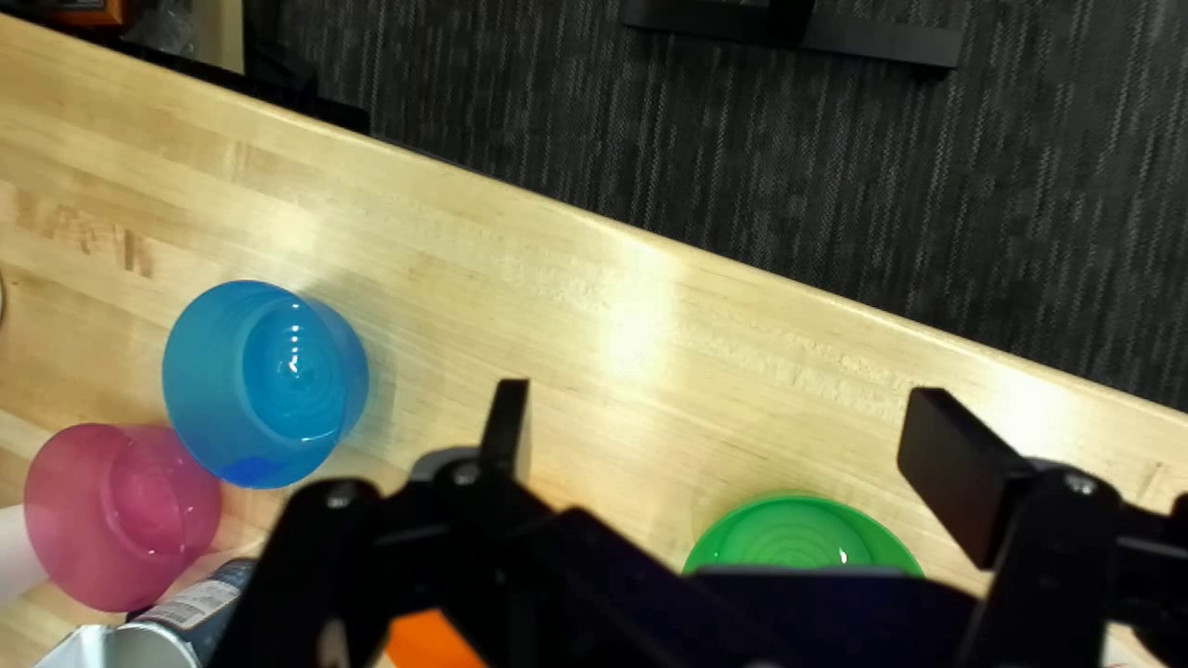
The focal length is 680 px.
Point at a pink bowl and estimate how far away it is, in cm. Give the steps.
Position in the image: (122, 520)
Edge pixels: (49, 438), (177, 577)
Size in pixels = √((177 − 49)² + (577 − 438)²) = 189 px
Real size ≈ 12.5 cm
Depth = focal length × real size / size in pixels = 680 × 12.5 / 189 = 45.0 cm
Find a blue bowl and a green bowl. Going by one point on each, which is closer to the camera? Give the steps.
Blue bowl: pixel (268, 370), depth ≈ 43.5 cm
Green bowl: pixel (804, 537), depth ≈ 37.3 cm
Depths: 37.3 < 43.5
Closer to the camera: green bowl
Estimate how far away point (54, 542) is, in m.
0.45
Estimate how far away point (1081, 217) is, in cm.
103.3
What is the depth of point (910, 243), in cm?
109.2
